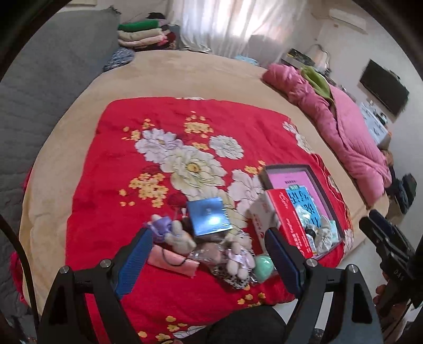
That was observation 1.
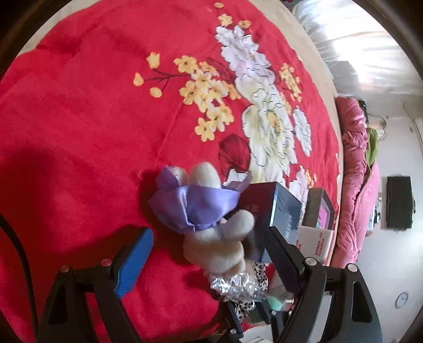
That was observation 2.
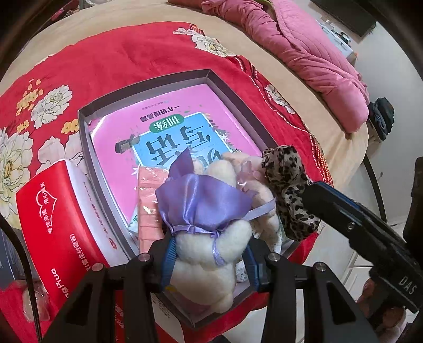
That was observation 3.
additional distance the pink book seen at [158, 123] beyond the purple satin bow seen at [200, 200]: 12 cm
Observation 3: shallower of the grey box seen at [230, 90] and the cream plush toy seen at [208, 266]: the cream plush toy
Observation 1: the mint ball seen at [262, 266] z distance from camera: 28 cm
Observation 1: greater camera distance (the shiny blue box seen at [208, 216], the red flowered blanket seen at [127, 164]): the red flowered blanket
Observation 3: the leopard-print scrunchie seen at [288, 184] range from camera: 12 cm
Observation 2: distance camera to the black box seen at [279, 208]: 14 cm
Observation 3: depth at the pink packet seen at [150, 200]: 13 cm
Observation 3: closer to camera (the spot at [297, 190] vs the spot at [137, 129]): the spot at [297, 190]
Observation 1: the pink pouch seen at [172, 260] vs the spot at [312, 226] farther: the spot at [312, 226]
